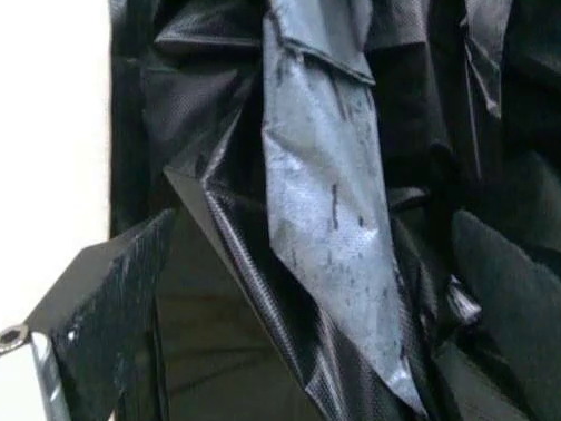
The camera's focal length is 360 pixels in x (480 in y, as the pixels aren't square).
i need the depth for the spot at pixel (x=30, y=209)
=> 7.5 inches
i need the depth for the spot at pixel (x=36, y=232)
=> 7.6 inches
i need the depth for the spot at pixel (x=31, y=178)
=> 7.3 inches
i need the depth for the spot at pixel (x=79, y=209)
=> 8.0 inches
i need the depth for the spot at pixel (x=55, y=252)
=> 7.9 inches
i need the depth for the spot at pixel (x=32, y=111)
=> 7.0 inches
